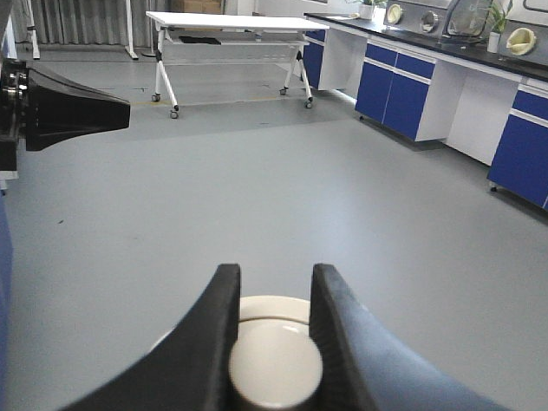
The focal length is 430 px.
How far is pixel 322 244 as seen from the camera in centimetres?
203.0

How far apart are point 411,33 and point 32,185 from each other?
2823 millimetres

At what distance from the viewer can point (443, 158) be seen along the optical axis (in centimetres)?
314.5

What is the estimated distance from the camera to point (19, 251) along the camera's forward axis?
179.5 cm

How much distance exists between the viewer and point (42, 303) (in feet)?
5.067

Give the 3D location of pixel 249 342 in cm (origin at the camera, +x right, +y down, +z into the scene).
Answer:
(-0.5, 3.0, 9.5)

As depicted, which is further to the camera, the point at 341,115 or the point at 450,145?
the point at 341,115

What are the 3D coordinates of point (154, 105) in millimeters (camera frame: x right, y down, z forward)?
(-1014, -855, 3626)

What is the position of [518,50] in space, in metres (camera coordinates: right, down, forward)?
(1.438, -0.914, 2.502)

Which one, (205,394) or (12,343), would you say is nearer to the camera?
(205,394)

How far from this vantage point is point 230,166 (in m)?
2.702

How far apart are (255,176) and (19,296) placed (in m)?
1.411

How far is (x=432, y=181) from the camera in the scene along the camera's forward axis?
9.077ft

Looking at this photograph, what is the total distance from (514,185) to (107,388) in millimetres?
2872

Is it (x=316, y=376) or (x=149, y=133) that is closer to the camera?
(x=316, y=376)

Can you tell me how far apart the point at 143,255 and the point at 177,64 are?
7.055ft

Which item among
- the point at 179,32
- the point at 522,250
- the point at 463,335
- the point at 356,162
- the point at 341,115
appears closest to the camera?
the point at 463,335

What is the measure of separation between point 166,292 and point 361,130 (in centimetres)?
241.6

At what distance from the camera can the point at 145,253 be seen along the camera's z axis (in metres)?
1.846

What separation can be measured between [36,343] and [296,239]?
111.7 cm

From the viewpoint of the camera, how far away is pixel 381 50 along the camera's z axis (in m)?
3.344

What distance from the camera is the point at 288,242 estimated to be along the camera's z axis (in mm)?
2018

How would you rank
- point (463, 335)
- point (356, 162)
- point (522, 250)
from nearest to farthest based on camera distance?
point (463, 335) < point (522, 250) < point (356, 162)
